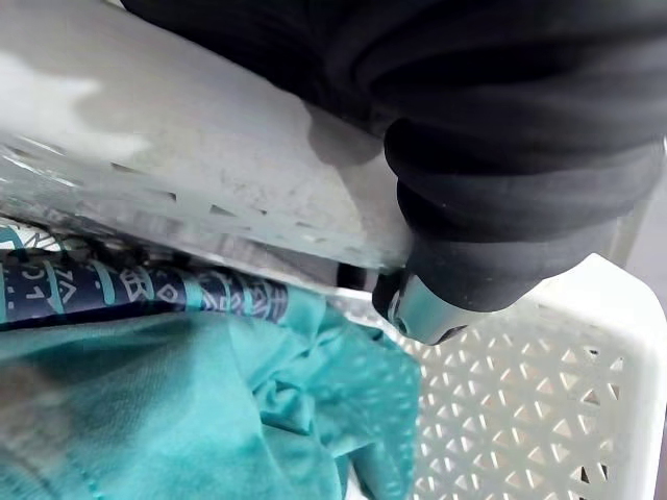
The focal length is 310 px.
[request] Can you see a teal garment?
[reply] yes
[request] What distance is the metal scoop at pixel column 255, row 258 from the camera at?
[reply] not in this picture
